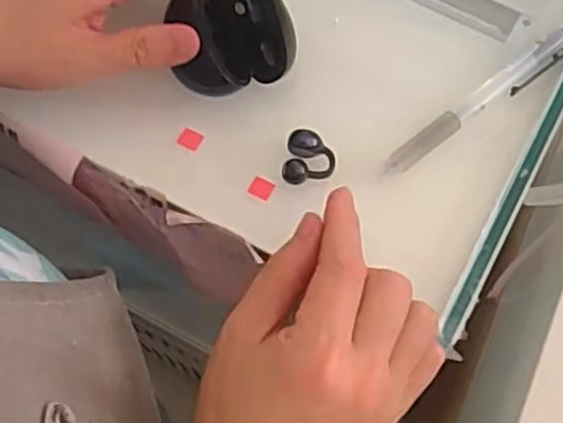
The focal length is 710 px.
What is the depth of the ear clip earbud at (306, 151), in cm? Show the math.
Opposite edges: (301, 128), (301, 184)
Actual size: about 2.7 cm
Apparent size = 184 - 128 = 56 px
Depth = focal length * actual size / apparent size = 710 * 2.7 / 56 = 34.2 cm
